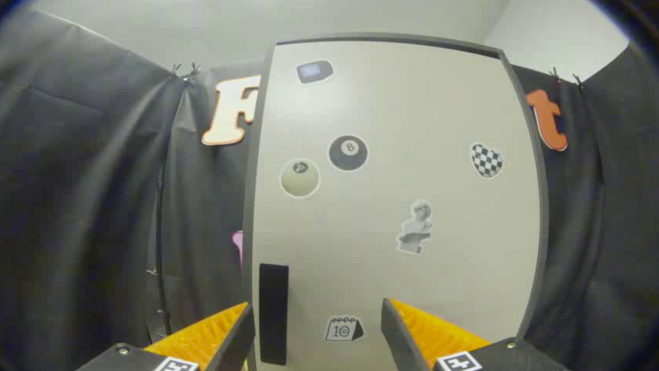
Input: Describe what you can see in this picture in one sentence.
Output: Two orange-and-black gripper fingers point toward a pale, dark-edged panel with several stickers and a black strip on it, with dark curtains and colorful letters behind.
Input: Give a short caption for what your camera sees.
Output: Pale panel with assorted stickers
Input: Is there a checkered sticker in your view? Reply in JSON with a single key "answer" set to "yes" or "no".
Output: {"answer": "yes"}
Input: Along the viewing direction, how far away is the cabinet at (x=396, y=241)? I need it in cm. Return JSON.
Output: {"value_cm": 23.9}
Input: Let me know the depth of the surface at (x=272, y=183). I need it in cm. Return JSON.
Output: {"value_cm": 26.7}
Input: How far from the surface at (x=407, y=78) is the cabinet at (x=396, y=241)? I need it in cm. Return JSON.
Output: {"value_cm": 22.3}
